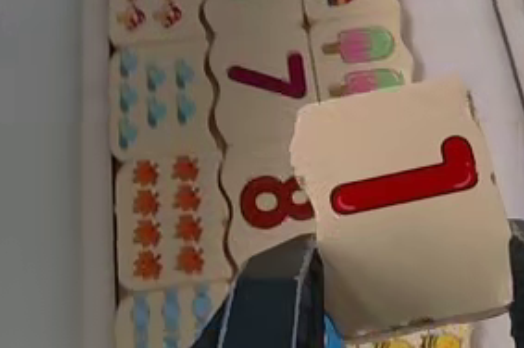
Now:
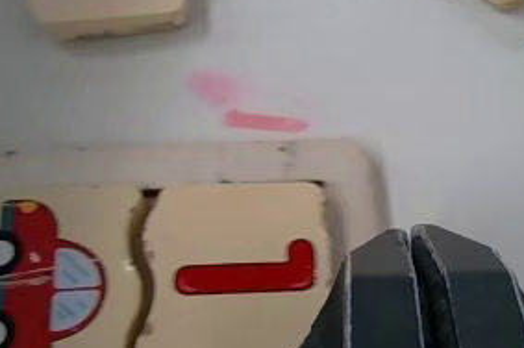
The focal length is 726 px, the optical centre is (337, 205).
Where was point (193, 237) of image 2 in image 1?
out of view
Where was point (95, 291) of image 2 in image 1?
out of view
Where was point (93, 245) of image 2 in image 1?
out of view
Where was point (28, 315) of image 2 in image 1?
out of view
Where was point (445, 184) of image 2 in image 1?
out of view
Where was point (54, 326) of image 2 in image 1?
out of view
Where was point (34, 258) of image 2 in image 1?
out of view
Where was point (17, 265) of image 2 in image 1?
out of view
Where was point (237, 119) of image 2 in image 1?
out of view
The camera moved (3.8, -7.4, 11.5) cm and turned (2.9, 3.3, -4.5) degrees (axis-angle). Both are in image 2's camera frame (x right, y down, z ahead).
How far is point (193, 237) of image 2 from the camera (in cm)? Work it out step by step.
Match in image 1: out of view, so can't triangulate
Depth by eye ≈ 11.0 cm
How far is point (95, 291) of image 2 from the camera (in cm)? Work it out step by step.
Match in image 1: out of view, so can't triangulate
Depth by eye ≈ 10.5 cm
